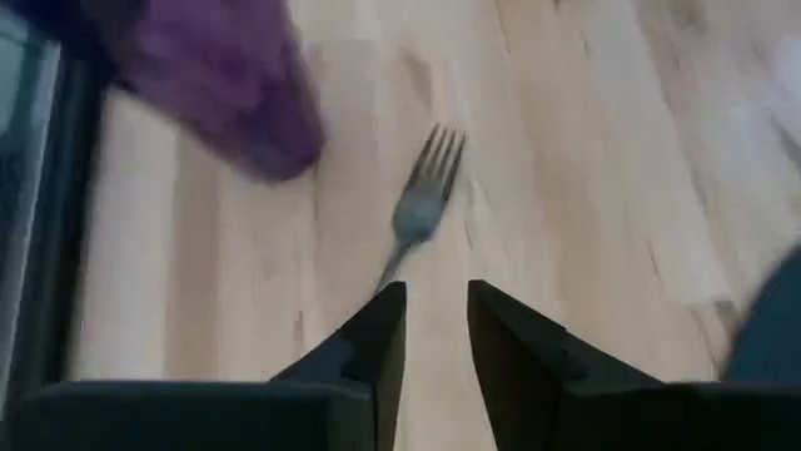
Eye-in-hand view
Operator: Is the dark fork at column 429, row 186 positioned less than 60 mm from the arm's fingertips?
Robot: no
